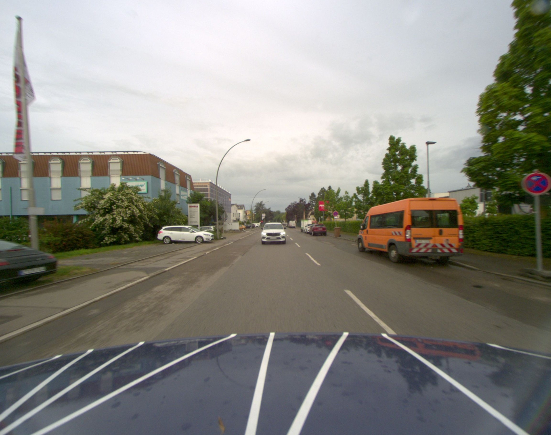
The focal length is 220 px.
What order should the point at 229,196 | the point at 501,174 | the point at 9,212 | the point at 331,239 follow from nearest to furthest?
the point at 501,174 → the point at 331,239 → the point at 9,212 → the point at 229,196

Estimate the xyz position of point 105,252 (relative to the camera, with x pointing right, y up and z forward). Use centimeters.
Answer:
(-1023, -212, 1290)

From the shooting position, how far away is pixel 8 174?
90.3 ft

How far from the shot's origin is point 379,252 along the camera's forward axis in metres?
9.96

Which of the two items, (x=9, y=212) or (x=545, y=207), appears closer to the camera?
(x=545, y=207)

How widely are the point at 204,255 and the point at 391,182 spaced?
15897 millimetres

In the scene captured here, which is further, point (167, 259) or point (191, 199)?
point (191, 199)

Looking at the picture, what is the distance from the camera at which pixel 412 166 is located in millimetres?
17379

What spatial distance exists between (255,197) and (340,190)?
22.1 meters

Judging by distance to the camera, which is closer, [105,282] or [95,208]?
[105,282]

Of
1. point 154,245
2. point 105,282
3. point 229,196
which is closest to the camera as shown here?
point 105,282

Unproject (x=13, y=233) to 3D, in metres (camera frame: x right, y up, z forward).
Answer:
(-24.49, -1.50, 19.92)

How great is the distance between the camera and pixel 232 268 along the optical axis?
325 inches

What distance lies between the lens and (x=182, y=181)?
3707 cm

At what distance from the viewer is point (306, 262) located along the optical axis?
9110mm

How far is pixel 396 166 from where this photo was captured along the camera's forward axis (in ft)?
58.5

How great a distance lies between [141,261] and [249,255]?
501cm

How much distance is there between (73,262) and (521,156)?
19.8m

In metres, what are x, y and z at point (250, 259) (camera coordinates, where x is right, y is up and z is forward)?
(-1.16, -1.98, 10.09)

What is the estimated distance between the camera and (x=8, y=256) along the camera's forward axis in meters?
5.08

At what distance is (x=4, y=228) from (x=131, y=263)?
2465 centimetres

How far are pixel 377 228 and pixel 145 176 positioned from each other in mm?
29158

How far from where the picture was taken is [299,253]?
12091 mm
